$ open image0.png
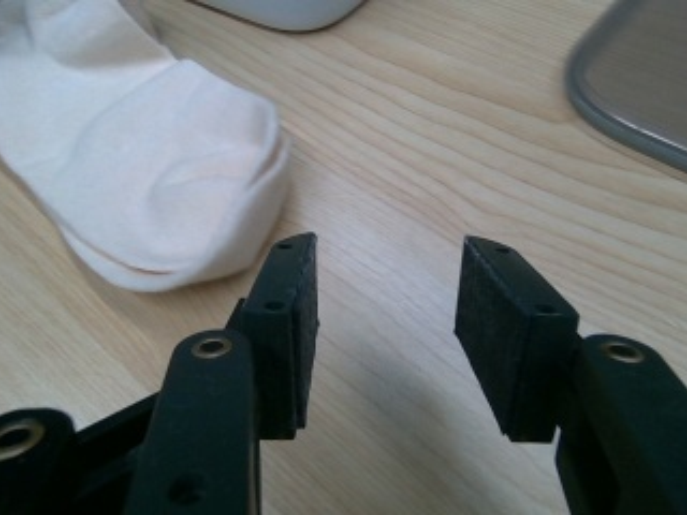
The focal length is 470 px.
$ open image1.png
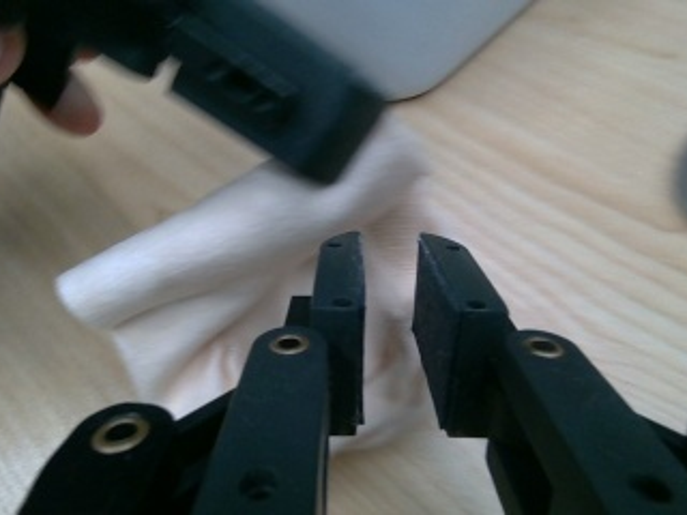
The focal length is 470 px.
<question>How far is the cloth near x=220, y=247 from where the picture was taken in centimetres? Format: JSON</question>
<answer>{"value_cm": 10.1}</answer>
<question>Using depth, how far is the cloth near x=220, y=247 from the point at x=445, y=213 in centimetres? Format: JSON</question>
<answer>{"value_cm": 9.5}</answer>
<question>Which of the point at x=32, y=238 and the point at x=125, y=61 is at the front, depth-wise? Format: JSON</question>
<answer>{"value": "point at x=125, y=61"}</answer>
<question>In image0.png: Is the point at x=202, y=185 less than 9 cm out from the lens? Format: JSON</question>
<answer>{"value": false}</answer>
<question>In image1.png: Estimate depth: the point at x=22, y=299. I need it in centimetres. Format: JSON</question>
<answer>{"value_cm": 15.5}</answer>
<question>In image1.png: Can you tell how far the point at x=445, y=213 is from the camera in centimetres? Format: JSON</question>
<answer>{"value_cm": 17.0}</answer>
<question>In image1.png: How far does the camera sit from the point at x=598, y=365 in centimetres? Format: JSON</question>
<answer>{"value_cm": 13.7}</answer>
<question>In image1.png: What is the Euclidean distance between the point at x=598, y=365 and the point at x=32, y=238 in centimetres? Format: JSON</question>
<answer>{"value_cm": 19.4}</answer>
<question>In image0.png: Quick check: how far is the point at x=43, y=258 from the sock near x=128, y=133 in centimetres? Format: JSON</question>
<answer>{"value_cm": 5.2}</answer>
